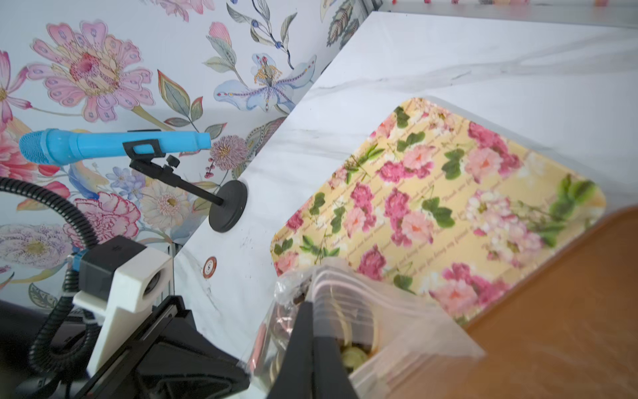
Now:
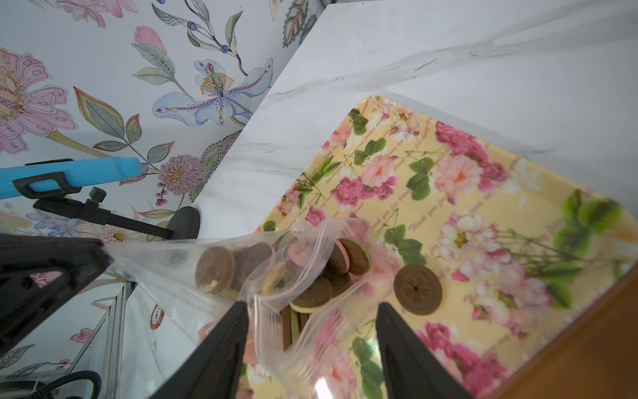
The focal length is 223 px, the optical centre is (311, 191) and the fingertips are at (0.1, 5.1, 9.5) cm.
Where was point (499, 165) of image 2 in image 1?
[516, 156]
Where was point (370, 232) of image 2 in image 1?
[410, 202]
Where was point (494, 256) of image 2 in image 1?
[506, 219]
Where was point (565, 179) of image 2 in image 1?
[562, 166]
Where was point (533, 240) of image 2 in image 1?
[535, 208]
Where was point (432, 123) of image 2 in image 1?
[466, 122]
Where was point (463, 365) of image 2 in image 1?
[478, 288]
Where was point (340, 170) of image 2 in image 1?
[384, 155]
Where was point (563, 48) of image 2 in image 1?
[575, 73]
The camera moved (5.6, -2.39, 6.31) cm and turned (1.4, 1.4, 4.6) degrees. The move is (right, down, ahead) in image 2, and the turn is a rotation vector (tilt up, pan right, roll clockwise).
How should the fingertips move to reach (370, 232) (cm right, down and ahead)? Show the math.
Match in image 1: (410, 202)
Lens distortion: small
Without the rotation = (410, 202) rotated by (-1.4, -1.4, -4.6) degrees = (404, 200)
Parallax in x = 404 - 370 = 34 px
Pixels from centre = 404 - 311 = 93 px
Depth = (focal length * move right - pixels from centre * move ahead) / parallax = (223 * 5.6 - 93 * 6.31) / 34 = (1248.8 - 586.83) / 34 = 661.97 / 34 = 19.5 cm
Right of the camera ≈ 5.2 cm
Down from the camera ≈ 3.4 cm
From the fingertips = (right, down, depth) - fingertips = (5.2, 3.4, 19.5) - (0.1, 5.1, 9.5) = (5.1, -1.7, 10.0) cm
Between the fingers? no
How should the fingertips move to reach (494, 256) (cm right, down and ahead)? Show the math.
Match in image 1: (506, 219)
Lens distortion: small
Without the rotation = (506, 219) rotated by (-1.4, -1.4, -4.6) degrees = (499, 209)
Parallax in y = 209 - 256 = -47 px
Pixels from centre = 209 - 191 = 18 px
Depth = (focal length * move down - pixels from centre * move ahead) / parallax = (223 * (-2.39) - 18 * 6.31) / (-47) = (-532.97 - 113.58) / (-47) = -646.55 / (-47) = 13.8 cm
Right of the camera ≈ 11.4 cm
Down from the camera ≈ 3.8 cm
From the fingertips = (right, down, depth) - fingertips = (11.4, 3.8, 13.8) - (0.1, 5.1, 9.5) = (11.3, -1.3, 4.3) cm
Between the fingers? no
